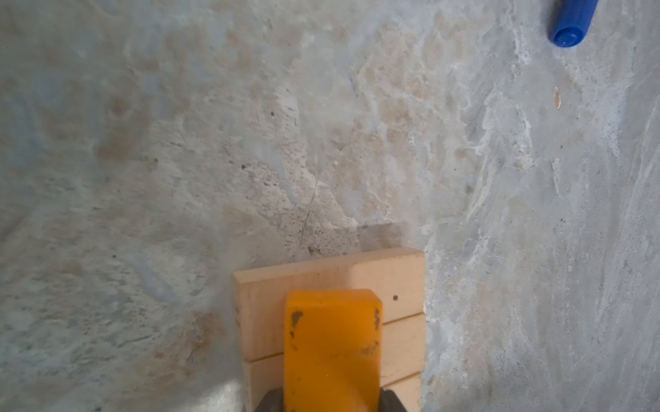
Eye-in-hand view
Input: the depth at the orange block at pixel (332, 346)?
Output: About 8 cm.
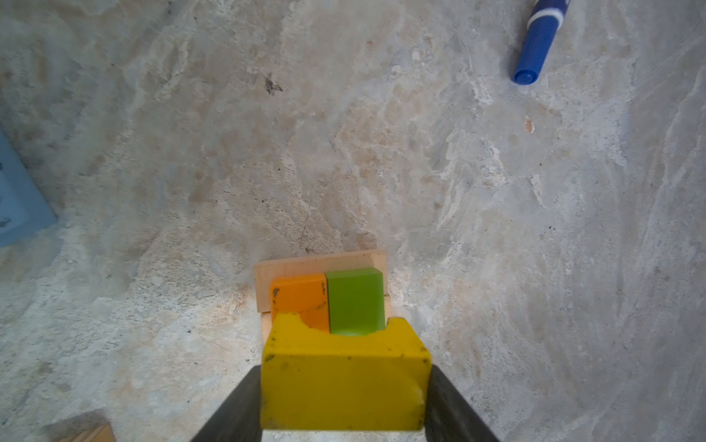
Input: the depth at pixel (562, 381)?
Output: About 19 cm.
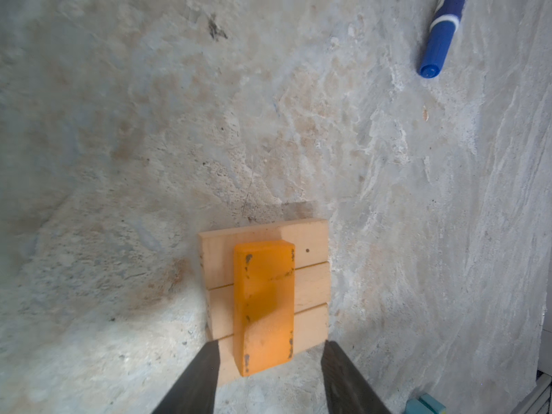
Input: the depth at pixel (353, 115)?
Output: About 17 cm.
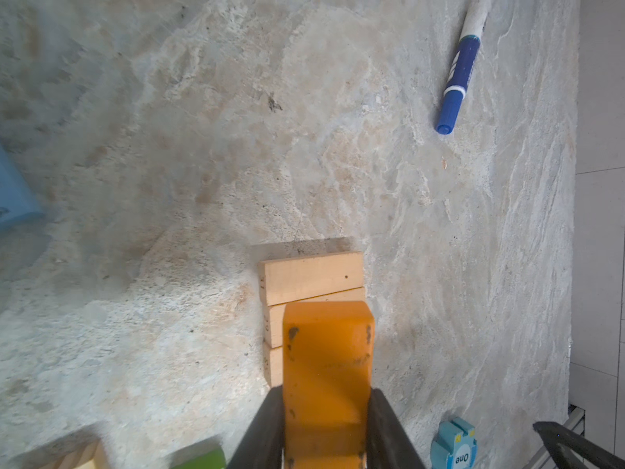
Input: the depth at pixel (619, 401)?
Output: About 43 cm.
